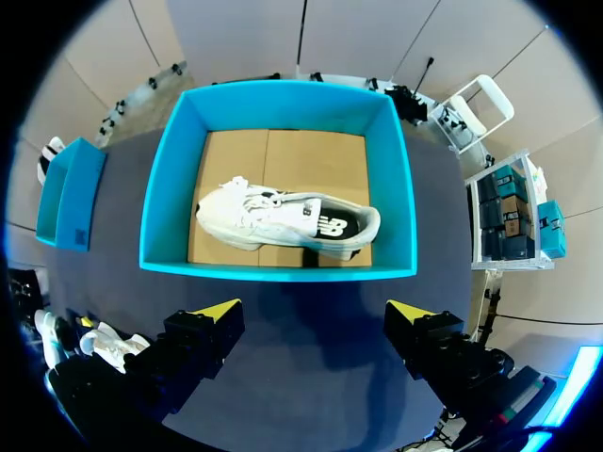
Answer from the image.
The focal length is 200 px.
<question>Which is closer: the spot at (347,212), the spot at (482,274)?</question>
<answer>the spot at (347,212)</answer>
<question>Report the depth value at the spot at (352,159).</question>
<answer>about 390 mm</answer>
<question>How far back from the lens is the spot at (260,69)?</question>
<answer>about 1093 mm</answer>
<question>Out of the spot at (425,115) and the spot at (255,367), which is closer in?</question>
<answer>the spot at (255,367)</answer>
<question>What depth would a depth sensor at the camera report for the spot at (445,210)?</question>
<answer>about 416 mm</answer>
